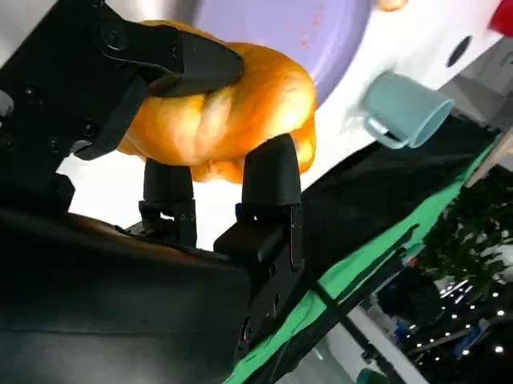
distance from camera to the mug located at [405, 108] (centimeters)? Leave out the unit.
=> 40
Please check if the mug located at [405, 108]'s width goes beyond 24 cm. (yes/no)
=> No
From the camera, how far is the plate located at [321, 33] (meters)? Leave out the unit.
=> 0.29
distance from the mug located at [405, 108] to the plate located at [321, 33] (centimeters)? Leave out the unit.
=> 18
